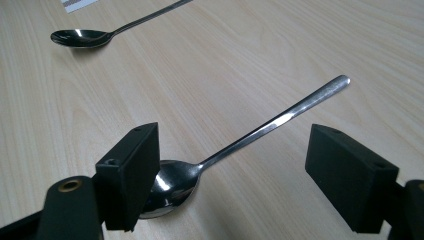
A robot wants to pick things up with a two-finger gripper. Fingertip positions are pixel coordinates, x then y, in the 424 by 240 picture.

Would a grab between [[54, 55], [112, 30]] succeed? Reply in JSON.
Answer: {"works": false, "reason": "slips"}

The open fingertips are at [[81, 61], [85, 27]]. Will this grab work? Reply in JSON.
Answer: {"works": true}

